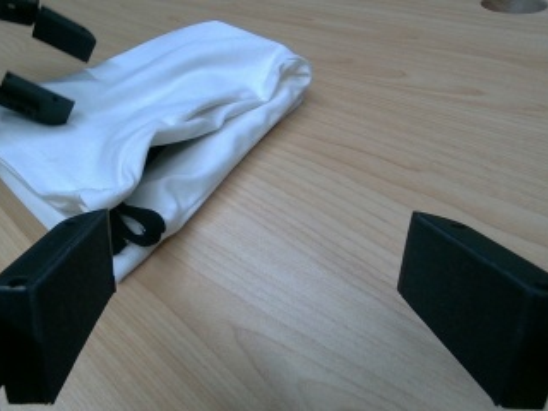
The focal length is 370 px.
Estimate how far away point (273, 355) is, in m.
0.138
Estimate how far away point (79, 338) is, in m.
0.078
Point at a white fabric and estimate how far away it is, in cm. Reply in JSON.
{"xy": [202, 86], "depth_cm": 23.1}
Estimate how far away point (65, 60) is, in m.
0.352
